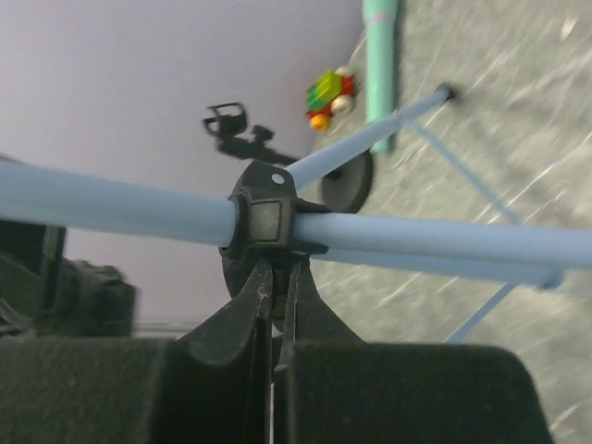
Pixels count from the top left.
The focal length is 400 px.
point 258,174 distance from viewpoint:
17.1 cm.
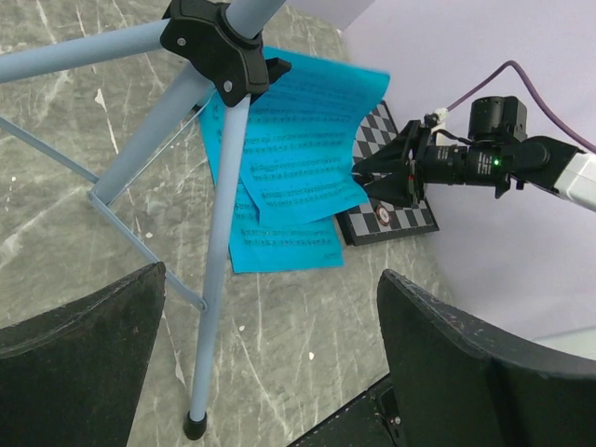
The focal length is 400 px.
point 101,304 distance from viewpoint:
10.0 cm.
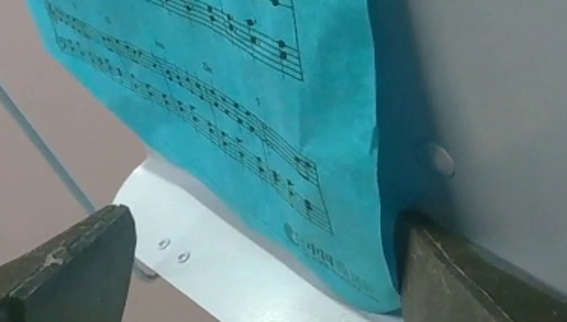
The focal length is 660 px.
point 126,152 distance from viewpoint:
60.4 cm.
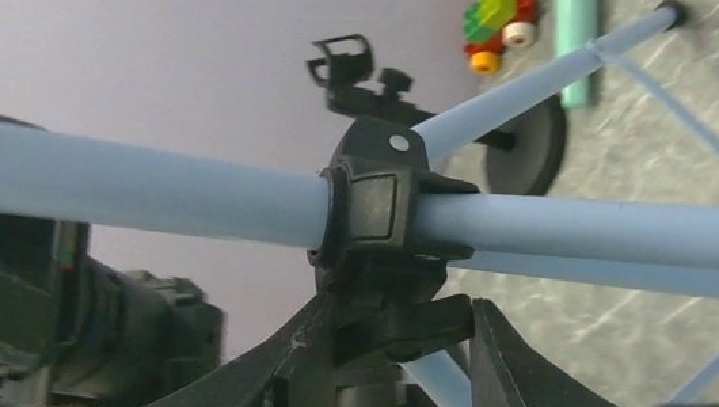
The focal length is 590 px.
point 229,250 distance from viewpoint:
75.3 cm.
